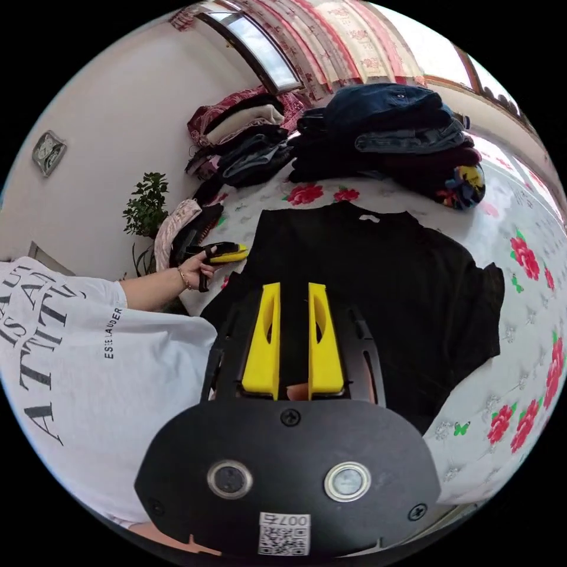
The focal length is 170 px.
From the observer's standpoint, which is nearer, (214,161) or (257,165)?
(257,165)

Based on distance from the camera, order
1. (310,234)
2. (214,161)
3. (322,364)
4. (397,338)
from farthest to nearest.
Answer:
(214,161) > (310,234) > (397,338) > (322,364)

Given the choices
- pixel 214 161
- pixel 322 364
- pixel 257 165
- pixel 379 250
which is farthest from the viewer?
pixel 214 161

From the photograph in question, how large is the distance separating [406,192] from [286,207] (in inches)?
18.96

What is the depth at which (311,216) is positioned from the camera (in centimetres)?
53.3

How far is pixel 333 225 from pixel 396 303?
0.294 m

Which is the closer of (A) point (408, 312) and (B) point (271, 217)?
(A) point (408, 312)

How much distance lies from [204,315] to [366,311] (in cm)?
50.5

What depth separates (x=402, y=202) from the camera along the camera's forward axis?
0.418m

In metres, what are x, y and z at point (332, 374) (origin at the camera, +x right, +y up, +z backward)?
(0.021, -0.036, -0.061)

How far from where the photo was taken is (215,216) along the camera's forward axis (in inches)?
34.44

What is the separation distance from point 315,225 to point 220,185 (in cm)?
118.4

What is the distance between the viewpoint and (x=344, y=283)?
1.234 ft

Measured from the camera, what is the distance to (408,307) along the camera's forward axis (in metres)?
0.281

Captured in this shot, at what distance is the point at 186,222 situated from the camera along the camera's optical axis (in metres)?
0.752

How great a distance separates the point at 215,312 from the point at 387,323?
19.67 inches

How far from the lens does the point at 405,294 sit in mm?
293

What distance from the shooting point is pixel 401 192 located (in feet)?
1.429

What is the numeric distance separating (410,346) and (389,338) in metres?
0.047

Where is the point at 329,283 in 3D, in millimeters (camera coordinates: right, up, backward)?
(116, 11, -394)

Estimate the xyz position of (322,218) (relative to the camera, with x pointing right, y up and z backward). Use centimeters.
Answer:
(13.4, 22.4, -50.3)

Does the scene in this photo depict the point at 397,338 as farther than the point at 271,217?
No

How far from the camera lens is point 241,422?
4.2 centimetres
